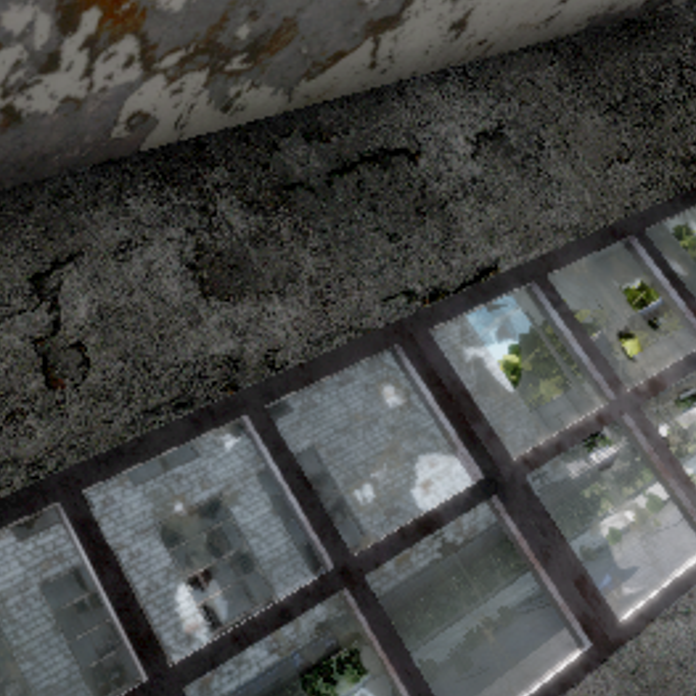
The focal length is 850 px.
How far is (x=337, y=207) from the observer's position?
247 inches

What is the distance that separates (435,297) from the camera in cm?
632

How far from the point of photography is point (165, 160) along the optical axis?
225 inches

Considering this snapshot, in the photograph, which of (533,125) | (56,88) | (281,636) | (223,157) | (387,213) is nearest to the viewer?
(56,88)

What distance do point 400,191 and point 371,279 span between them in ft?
2.93

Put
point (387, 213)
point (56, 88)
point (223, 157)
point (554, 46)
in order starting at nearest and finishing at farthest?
point (56, 88) < point (223, 157) < point (387, 213) < point (554, 46)

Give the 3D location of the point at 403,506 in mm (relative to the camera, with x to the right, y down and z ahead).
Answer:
(1819, 6197, 33963)

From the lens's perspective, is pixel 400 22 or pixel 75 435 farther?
pixel 400 22

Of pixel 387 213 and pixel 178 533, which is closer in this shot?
pixel 387 213

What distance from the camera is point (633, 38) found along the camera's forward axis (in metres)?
9.02

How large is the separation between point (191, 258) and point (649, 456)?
367cm

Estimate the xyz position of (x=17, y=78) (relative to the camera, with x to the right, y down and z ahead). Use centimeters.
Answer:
(-175, -142, 421)

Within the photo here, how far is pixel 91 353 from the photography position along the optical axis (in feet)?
15.9

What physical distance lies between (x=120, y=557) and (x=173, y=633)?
3.07 metres

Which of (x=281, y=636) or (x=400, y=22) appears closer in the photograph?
(x=400, y=22)

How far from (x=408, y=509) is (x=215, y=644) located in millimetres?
30024

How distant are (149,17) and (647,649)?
4.88 meters

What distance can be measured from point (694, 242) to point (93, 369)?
52543 millimetres

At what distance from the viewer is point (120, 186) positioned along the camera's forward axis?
5.46 meters

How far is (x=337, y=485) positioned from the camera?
33019 mm

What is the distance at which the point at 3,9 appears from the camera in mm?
3740

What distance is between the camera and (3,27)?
3841mm

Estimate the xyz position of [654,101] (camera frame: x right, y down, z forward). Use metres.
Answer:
(2.71, -2.28, 8.69)
